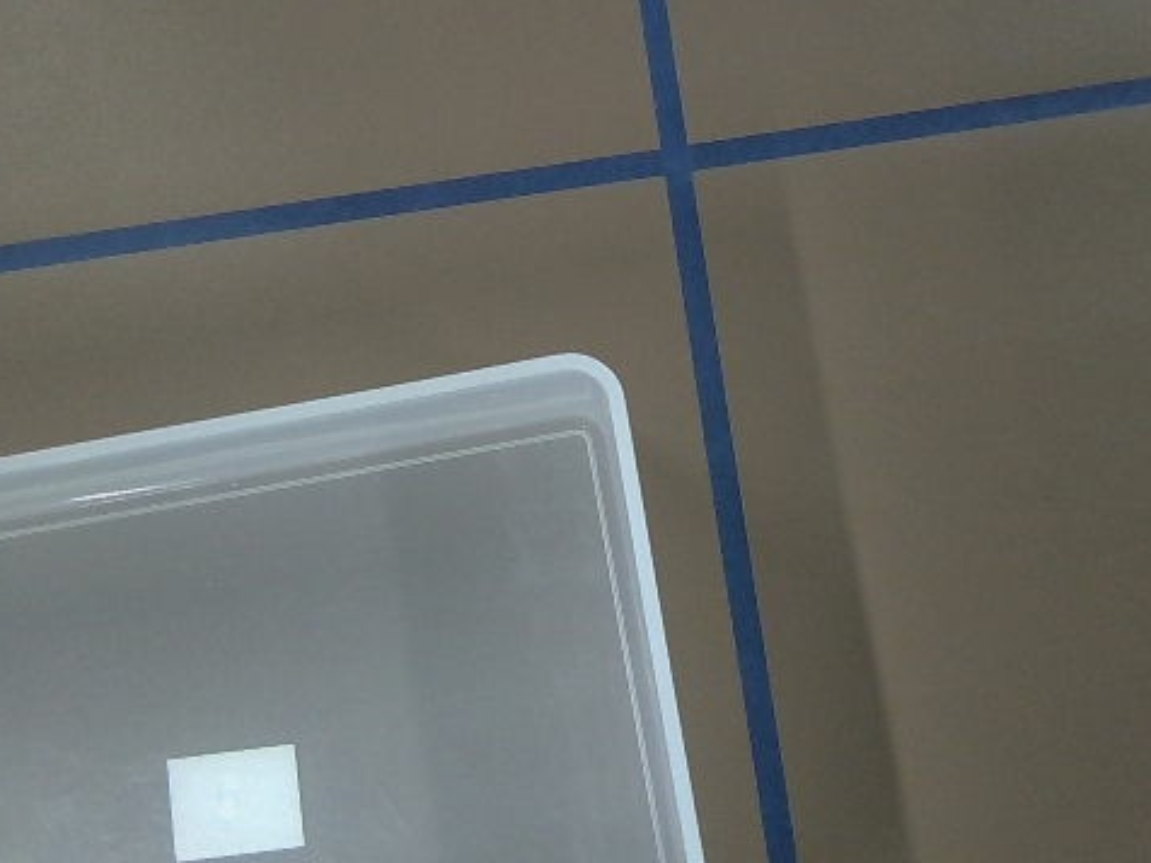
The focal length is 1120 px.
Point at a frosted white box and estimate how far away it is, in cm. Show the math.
Position in the image: (235, 806)
Endpoints: (169, 810), (299, 796)
Size in pixels = √((299 - 169)² + (810 - 796)²) = 131 px
Real size ≈ 4.5 cm
Distance = focal length · real size / size in pixels = 1120 · 4.5 / 131 = 38.5 cm
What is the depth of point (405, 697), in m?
0.40
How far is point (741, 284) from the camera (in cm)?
40.8
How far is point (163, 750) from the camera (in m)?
0.39
